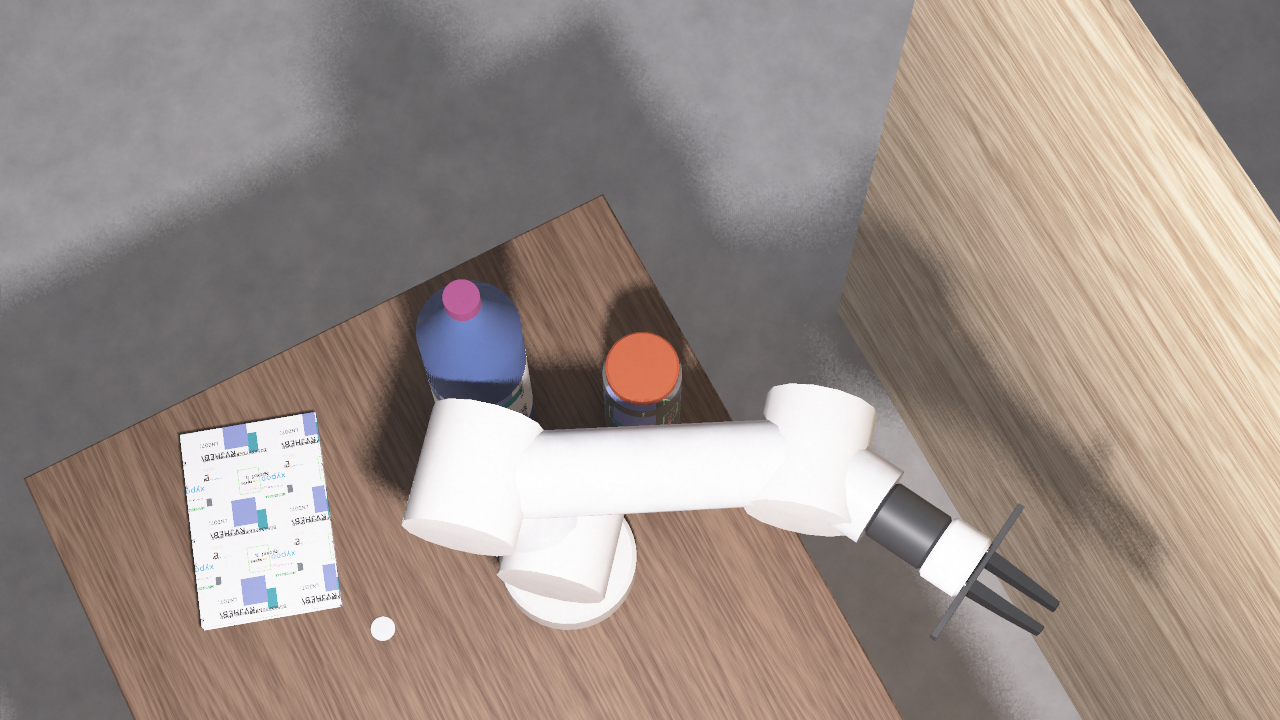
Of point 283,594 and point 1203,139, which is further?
point 283,594

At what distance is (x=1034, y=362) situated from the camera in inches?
88.29

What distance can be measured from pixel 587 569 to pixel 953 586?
30.3 centimetres

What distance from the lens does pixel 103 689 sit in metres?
2.73

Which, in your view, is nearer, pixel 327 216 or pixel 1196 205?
pixel 1196 205

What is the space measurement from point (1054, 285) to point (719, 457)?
1.625ft

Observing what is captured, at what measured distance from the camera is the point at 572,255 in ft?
6.76

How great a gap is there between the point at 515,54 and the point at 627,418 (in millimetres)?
1230

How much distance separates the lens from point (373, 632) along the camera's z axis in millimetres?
1940

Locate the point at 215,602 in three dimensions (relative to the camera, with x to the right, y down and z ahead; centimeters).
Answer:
(-38.4, 21.9, 194.0)

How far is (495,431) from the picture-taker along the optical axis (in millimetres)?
1712

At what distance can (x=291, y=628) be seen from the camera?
6.376ft

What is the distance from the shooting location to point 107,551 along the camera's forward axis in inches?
77.42

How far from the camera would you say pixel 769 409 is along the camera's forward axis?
1.80 meters

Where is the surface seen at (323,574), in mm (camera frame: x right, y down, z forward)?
(-287, 195, 1948)

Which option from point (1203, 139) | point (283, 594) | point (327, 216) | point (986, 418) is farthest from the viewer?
point (327, 216)

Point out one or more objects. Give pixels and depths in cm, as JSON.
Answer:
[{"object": "book", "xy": [260, 521], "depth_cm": 196.4}, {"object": "coin", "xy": [382, 628], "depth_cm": 194.1}]

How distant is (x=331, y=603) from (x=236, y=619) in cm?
8.6
